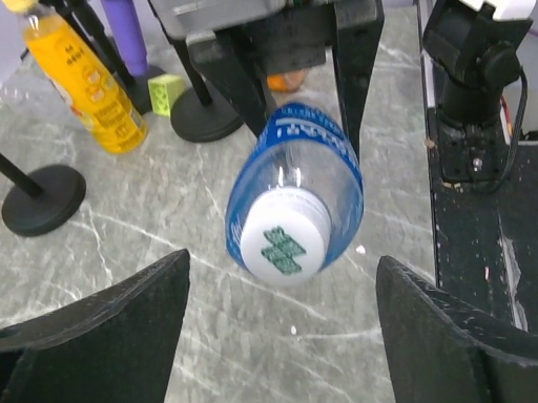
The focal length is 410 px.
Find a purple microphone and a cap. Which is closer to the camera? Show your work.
Purple microphone: at (117, 0), depth ≈ 42.1 cm
Cap: at (285, 238), depth ≈ 13.6 cm
Depths: 13.6 < 42.1
Answer: cap
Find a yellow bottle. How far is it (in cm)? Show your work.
Pixel: (65, 58)
Edges: (51, 80), (90, 49)
Size in the image = sqrt((90 - 51)^2 + (80 - 49)^2) = 50 px
Real size ≈ 5.6 cm
Depth = focal length * real size / size in the image = 410 * 5.6 / 50 = 45.9 cm
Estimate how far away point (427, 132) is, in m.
0.49
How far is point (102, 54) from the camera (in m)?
0.58
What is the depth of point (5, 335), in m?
0.08
